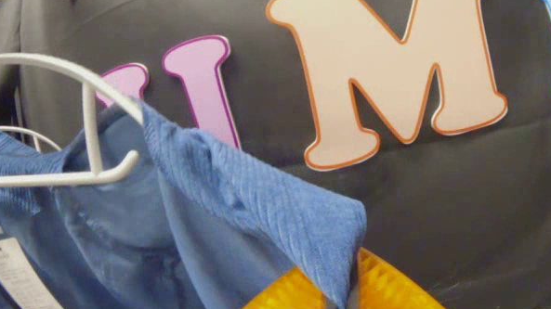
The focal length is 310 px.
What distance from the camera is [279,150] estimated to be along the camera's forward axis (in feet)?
1.487

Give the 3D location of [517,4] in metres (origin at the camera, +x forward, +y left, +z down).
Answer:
(0.310, -0.387, -0.282)

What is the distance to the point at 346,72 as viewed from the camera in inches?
15.87

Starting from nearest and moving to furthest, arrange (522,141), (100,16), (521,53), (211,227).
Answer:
(211,227) < (521,53) < (522,141) < (100,16)

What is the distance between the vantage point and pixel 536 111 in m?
0.354

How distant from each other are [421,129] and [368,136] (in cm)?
8.4

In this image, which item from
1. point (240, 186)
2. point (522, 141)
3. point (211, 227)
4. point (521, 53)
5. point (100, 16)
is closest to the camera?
point (240, 186)

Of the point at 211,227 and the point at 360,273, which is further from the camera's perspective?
the point at 211,227

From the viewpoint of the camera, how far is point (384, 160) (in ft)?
1.412

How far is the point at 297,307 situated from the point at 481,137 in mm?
445

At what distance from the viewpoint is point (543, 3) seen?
0.958ft

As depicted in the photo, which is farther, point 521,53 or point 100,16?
point 100,16

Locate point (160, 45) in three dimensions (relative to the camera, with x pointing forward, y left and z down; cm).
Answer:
(44.8, 20.4, -19.9)

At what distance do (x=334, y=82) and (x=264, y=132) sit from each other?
135 millimetres

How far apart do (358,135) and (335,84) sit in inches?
3.55

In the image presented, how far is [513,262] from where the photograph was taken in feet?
1.441

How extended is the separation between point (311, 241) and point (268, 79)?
13.83 inches

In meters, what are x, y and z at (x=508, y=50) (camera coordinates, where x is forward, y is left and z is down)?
(0.340, -0.365, -0.186)

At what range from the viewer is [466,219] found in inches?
16.93

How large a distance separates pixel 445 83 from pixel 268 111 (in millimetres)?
275

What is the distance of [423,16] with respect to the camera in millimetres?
358

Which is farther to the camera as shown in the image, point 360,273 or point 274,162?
point 274,162

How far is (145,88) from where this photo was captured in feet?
1.559
